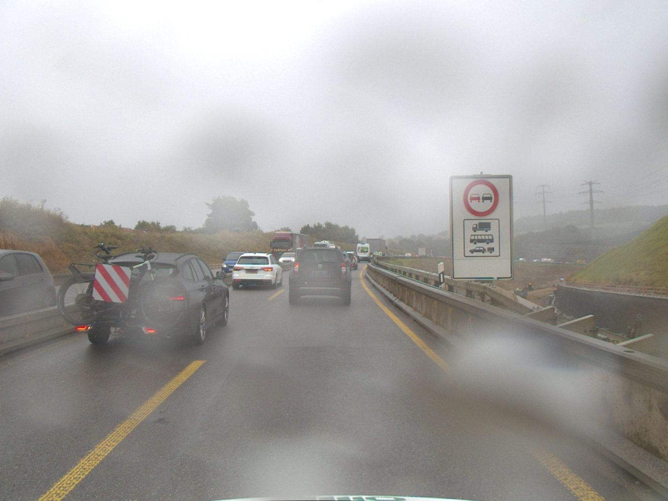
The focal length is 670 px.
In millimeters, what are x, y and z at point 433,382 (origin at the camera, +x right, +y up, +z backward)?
(1957, -2481, -13379)

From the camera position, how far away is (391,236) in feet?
45.0

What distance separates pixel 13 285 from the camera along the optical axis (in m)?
8.64

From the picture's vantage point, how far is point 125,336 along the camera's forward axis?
29.4ft

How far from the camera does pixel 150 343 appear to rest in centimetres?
897

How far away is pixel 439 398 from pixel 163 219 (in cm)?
691

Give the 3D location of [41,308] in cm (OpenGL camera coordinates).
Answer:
(-383, -73, -872)

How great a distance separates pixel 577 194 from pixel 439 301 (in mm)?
3322

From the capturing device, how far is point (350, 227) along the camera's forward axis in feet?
44.9

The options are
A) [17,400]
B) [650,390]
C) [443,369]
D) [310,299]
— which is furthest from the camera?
[310,299]

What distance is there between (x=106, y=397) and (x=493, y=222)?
8.83 m

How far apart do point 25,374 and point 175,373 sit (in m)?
1.89

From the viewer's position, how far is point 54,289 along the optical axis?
345 inches

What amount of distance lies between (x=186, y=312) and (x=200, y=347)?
52 centimetres

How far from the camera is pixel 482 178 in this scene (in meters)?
13.6

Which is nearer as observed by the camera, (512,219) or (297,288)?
(512,219)

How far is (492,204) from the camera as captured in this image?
1357 centimetres

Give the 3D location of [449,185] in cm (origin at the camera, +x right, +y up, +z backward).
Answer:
(231, 124, -1359)

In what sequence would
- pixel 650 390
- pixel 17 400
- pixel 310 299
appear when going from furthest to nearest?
pixel 310 299 > pixel 17 400 > pixel 650 390

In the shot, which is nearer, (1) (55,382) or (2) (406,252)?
(1) (55,382)

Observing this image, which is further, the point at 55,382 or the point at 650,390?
the point at 55,382

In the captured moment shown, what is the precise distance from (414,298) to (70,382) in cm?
710

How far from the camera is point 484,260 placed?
13508 mm
